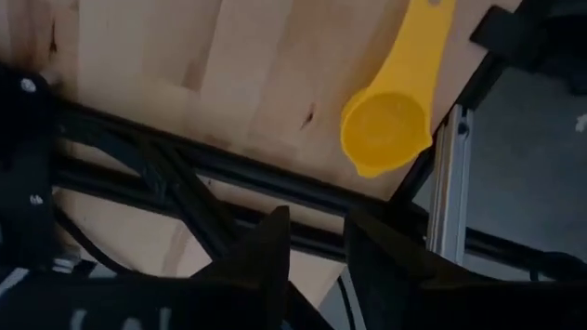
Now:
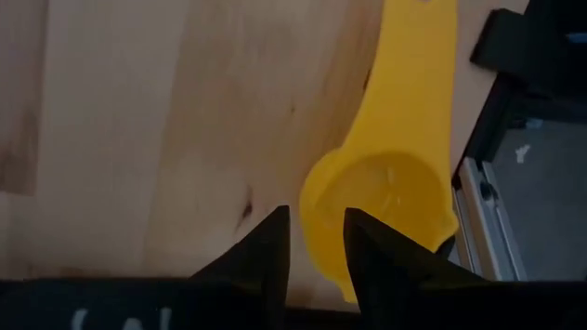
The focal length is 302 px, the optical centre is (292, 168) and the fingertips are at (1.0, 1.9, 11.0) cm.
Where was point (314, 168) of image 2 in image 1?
[353, 97]
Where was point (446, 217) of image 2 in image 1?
[425, 138]
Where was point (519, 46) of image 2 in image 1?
[506, 35]
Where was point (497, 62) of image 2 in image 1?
[488, 44]
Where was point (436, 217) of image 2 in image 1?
[419, 137]
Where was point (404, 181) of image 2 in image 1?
[404, 113]
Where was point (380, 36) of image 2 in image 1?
[403, 21]
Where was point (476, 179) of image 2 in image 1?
[458, 120]
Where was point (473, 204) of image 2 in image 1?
[450, 136]
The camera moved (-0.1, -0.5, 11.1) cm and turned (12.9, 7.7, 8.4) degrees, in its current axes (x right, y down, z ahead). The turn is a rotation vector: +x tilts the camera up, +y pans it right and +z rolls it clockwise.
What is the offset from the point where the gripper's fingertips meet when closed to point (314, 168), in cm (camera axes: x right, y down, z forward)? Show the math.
Match in image 1: (353, 97)
Lens distortion: small, but the point shifts too little to triangulate reliably
Estimated depth ~ 14.8 cm
Right of the camera = (x - centre x) * depth / focal length = (314 - 292) * 14.8 / 302 = 1.1 cm
Down from the camera = (y - centre y) * depth / focal length = (168 - 168) * 14.8 / 302 = 0.0 cm
From the fingertips = (right, down, depth) - fingertips = (1.1, 0.0, 14.8) - (1.0, 1.9, 11.0) = (0.1, -1.9, 3.8) cm
If I closed now, would that point be between the fingertips? no
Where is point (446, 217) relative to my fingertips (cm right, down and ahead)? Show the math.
Match in image 1: (425, 138)
Lens distortion: small
With the camera's turn undone = (425, 138) rotated by (-12.9, -7.7, -8.4) degrees = (378, 191)
Parallax in x = 378 - 446 = -68 px
Pixels from centre = 378 - 292 = 86 px
Depth = (focal length * move right - pixels from centre * move ahead) / parallax = (302 * (-0.1) - 86 * 11.1) / (-68) = (-30.2 - 954.6) / (-68) = -984.8 / (-68) = 14.5 cm
Right of the camera = (x - centre x) * depth / focal length = (446 - 292) * 14.5 / 302 = 7.4 cm
Down from the camera = (y - centre y) * depth / focal length = (217 - 168) * 14.5 / 302 = 2.4 cm
From the fingertips = (right, down, depth) - fingertips = (7.4, 2.4, 14.5) - (1.0, 1.9, 11.0) = (6.4, 0.5, 3.5) cm
If I closed now, would that point be between the fingertips? no
